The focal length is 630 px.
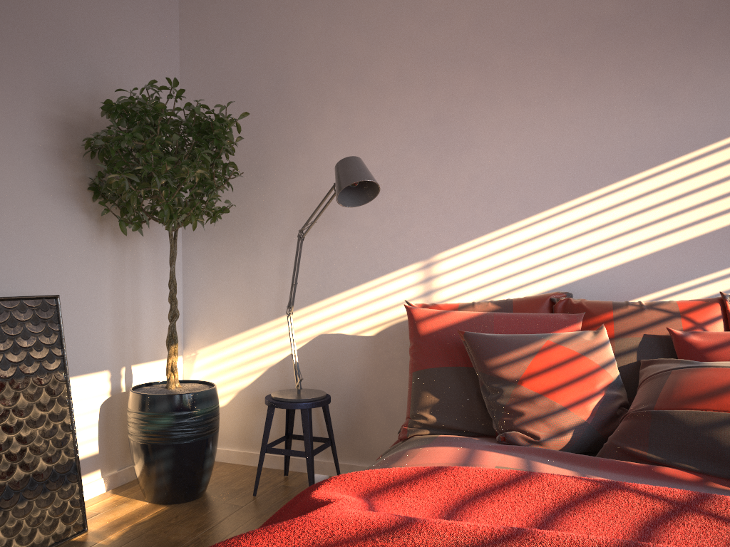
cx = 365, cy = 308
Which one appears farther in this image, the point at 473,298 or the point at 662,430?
the point at 473,298

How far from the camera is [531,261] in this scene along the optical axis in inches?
119

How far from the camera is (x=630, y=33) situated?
9.28 feet

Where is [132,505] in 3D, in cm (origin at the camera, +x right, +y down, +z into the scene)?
(-111, 94, 301)

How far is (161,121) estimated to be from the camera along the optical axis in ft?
9.55

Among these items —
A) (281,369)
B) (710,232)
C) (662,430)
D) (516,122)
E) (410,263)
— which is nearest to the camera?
(662,430)

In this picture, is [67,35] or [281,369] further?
[281,369]

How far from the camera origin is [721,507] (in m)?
1.32

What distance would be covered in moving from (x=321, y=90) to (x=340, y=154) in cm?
37

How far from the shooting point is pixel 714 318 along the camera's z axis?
8.31 ft

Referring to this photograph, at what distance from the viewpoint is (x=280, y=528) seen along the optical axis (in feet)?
4.25

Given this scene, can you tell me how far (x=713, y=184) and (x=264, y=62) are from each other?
2.35 meters

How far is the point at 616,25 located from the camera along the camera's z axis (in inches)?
112

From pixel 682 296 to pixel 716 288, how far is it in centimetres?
14

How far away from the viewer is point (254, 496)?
10.3ft

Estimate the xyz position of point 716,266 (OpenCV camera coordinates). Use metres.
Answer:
(1.53, -0.18, 2.76)

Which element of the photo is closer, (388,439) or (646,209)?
(646,209)

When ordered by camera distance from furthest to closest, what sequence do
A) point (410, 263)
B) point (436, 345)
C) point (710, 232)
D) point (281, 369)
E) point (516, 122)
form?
1. point (281, 369)
2. point (410, 263)
3. point (516, 122)
4. point (710, 232)
5. point (436, 345)

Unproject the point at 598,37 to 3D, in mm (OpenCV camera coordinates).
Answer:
(1064, -1235, 2877)

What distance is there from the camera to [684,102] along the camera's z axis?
2.77 meters

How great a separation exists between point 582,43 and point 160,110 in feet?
6.35

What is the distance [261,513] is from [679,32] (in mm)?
2845

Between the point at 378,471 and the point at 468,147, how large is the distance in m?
1.97
